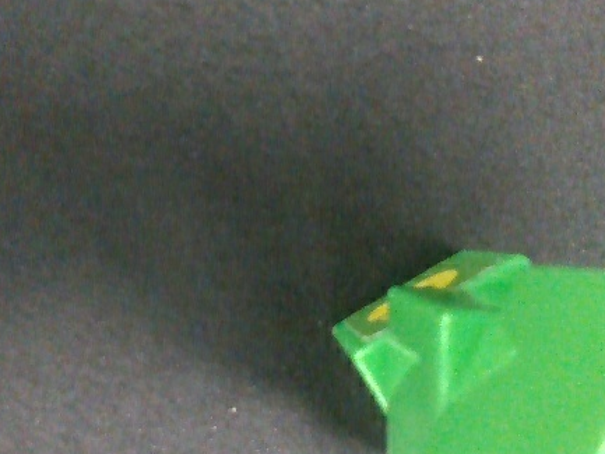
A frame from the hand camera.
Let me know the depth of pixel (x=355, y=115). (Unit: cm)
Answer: 16.8
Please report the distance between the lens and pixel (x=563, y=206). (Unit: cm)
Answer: 16.8
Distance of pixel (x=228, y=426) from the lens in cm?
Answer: 16.8
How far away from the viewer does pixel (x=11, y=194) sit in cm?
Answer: 16.8
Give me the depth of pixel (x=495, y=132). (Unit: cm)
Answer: 16.8
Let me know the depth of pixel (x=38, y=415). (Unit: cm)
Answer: 16.8
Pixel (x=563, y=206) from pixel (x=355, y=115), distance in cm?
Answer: 4.4
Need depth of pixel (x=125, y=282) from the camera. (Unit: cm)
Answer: 16.8
